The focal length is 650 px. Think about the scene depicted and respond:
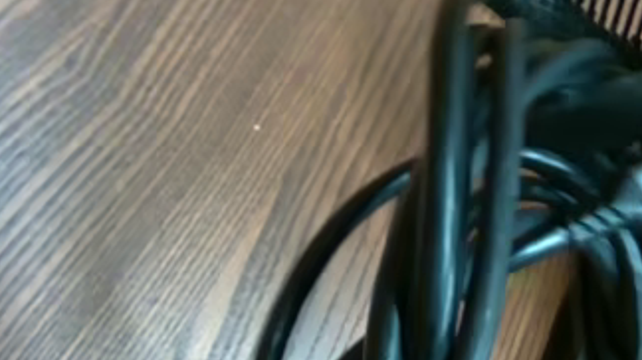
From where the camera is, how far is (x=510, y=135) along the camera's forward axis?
92mm

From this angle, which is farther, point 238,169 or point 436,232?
point 238,169

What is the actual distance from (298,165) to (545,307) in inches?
7.52

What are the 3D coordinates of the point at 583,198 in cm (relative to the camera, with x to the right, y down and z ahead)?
(5.2, 0.3, 12.2)

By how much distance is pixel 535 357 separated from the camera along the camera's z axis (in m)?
0.369

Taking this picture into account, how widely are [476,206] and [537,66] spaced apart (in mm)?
38

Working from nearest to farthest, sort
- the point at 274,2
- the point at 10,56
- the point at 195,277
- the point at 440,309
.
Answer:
the point at 440,309 → the point at 10,56 → the point at 195,277 → the point at 274,2

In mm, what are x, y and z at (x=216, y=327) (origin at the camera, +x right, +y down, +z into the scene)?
(-41, 60, 263)

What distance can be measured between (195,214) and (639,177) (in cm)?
18.3

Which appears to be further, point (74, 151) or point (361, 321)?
point (361, 321)

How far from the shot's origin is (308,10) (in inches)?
11.88

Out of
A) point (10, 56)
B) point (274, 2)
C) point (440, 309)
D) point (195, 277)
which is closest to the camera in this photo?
point (440, 309)

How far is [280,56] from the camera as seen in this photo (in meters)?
0.292

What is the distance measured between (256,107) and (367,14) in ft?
0.261

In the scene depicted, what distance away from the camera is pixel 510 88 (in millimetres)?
95

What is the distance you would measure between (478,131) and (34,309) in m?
0.187

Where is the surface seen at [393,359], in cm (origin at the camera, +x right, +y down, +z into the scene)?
(1.0, 2.4, 8.4)

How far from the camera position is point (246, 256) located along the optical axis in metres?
0.274

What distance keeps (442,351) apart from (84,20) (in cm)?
20.8

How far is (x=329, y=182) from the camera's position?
11.80 inches

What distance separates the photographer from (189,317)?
0.844 feet

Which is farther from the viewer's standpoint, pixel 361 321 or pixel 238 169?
pixel 361 321

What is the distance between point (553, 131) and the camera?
12.2 cm
